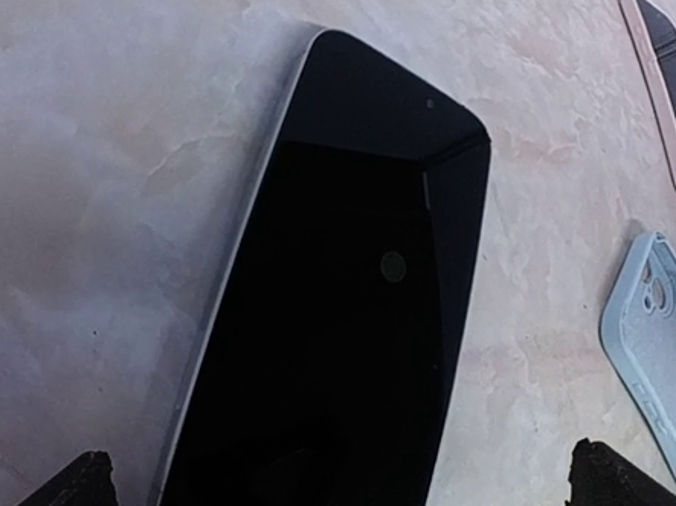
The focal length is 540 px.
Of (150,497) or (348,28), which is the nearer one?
(150,497)

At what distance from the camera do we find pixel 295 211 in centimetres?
13.2

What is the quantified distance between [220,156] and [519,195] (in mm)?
115

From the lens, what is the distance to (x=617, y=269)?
223 mm

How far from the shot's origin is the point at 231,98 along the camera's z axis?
13.7cm

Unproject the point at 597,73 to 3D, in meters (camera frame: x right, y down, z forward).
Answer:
(0.140, -0.094, 0.255)

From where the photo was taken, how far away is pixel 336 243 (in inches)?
5.35

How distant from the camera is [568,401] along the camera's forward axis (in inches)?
7.31

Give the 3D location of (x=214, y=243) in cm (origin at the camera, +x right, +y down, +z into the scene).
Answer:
(-3.0, -0.2, 12.7)

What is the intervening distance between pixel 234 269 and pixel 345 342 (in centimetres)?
3.3

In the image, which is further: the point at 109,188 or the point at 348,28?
the point at 348,28

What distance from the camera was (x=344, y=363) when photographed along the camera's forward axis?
13.0 centimetres

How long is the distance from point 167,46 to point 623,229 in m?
0.213

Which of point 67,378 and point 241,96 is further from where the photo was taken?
point 241,96

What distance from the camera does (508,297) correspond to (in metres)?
0.178

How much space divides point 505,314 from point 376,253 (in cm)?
6.1

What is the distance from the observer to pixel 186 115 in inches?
5.09

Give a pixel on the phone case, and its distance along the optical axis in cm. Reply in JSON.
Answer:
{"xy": [670, 361], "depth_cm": 22.8}
